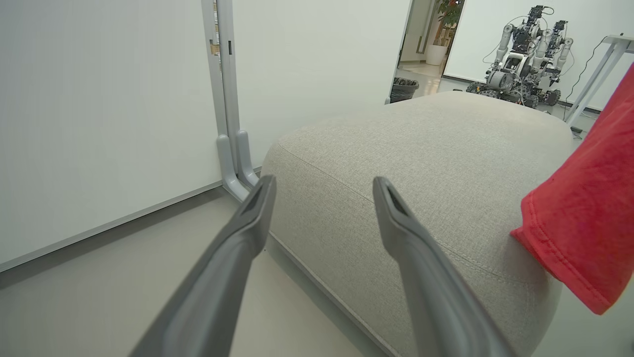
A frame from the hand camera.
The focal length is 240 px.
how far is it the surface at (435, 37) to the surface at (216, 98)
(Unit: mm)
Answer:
4654 mm.
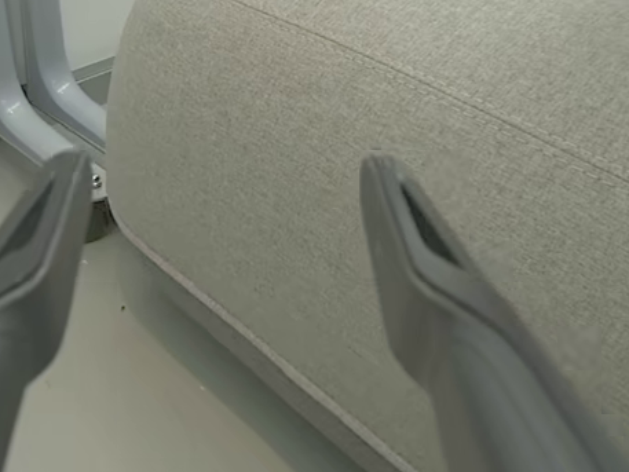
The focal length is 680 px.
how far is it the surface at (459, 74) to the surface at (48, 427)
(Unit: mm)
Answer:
400 mm.
